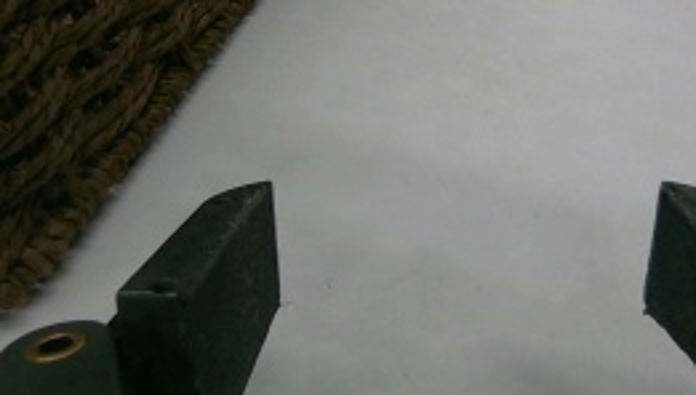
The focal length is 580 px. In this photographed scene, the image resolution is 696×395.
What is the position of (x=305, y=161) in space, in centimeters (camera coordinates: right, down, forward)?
(-1.1, -1.0, 16.1)

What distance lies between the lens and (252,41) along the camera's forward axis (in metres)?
0.197

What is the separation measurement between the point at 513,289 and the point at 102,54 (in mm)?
110

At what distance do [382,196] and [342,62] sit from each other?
0.059m

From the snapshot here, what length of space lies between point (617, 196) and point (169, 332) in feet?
0.417

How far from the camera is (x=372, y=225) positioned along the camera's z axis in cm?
14.7

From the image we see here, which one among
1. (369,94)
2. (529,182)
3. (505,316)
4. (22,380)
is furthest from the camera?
(369,94)

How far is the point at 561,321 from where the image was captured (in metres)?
0.128

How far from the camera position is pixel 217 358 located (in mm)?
76

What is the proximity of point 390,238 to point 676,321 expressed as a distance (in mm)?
71

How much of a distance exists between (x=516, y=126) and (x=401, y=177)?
4.1cm

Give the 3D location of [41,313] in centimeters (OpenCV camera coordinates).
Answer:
(-6.5, 2.5, 13.2)

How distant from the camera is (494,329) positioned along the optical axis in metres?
0.127

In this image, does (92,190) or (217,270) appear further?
(92,190)

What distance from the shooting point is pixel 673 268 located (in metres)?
0.086

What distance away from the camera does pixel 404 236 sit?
14.4 centimetres

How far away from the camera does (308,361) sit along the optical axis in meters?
0.123

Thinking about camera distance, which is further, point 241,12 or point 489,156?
point 241,12

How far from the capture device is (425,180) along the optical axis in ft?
0.513

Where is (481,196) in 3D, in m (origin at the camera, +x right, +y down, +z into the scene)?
(0.036, 0.000, 0.152)

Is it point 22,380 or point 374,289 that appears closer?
point 22,380

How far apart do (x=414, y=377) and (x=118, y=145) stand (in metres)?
0.092

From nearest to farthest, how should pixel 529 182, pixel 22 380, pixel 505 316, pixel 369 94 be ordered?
pixel 22 380 < pixel 505 316 < pixel 529 182 < pixel 369 94
